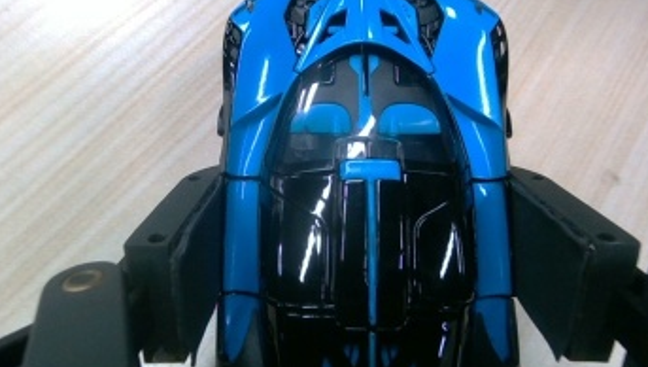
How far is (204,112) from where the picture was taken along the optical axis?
0.443ft

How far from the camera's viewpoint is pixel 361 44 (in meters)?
0.08

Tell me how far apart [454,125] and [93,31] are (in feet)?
0.44

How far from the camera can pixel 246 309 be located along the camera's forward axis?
77mm

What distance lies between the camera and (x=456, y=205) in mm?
77

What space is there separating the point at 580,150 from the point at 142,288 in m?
0.14

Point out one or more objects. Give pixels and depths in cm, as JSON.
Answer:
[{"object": "pale wooden table", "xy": [51, 110], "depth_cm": 13.3}, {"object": "blue toy car", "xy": [365, 129], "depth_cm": 7.9}]

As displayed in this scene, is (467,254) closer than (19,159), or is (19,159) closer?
(467,254)

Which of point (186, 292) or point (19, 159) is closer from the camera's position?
point (186, 292)

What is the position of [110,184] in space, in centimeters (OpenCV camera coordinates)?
(-6.6, 0.0, 12.5)

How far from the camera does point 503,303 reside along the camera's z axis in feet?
0.25

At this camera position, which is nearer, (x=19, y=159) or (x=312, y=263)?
(x=312, y=263)

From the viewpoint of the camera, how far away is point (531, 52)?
150mm

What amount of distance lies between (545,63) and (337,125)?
11.0cm

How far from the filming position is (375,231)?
71 mm

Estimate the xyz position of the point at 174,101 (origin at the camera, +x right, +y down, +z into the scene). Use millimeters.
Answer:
(-50, -28, 136)

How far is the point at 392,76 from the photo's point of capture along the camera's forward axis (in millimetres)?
82

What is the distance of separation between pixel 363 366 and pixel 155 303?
0.04 meters
